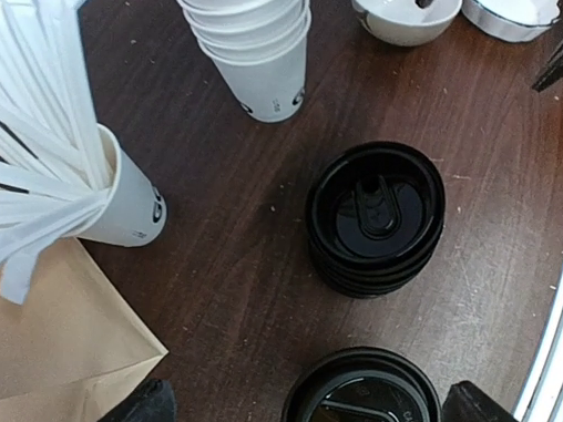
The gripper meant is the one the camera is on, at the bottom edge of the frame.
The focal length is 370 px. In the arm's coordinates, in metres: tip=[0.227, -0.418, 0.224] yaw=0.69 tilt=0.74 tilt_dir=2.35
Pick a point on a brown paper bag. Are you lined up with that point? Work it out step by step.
Brown paper bag: at (19, 369)
Where the gripper would land, going straight down: (323, 370)
Gap right in the image ≈ -0.156 m
Gap up in the image ≈ -0.014 m
Image right, in the arm's axes = (cos(yaw), sin(yaw)) = (cos(0.69), sin(0.69)) = (0.771, 0.637)
Image up, in the arm's axes = (-sin(yaw), cos(yaw)) = (-0.637, 0.771)
Move = gap right × image right + gap up × image up = -0.156 × (0.771, 0.637) + (-0.014) × (-0.637, 0.771) = (-0.111, -0.110) m
Target = tip + move = (0.227, -0.418) + (-0.111, -0.110) = (0.116, -0.528) m
Length of the move = √((-0.111)² + (-0.110)²) = 0.156 m
Lined up (within 0.02 m)? 0.156 ≥ 0.02, so no
